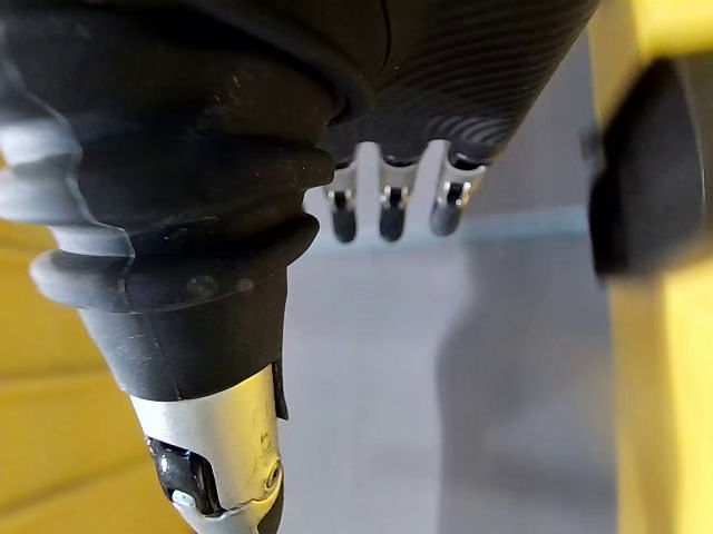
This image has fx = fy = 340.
* **camera range to the surface at [452, 189] (m):** 0.149
* **more distant: the surface at [148, 342] or the surface at [69, 114]:** surface at [148, 342]
* **camera depth of the surface at [234, 69] (m):** 0.046
* **estimated depth of the surface at [349, 99] (m):** 0.062
* **the surface at [267, 104] depth (m):** 0.052
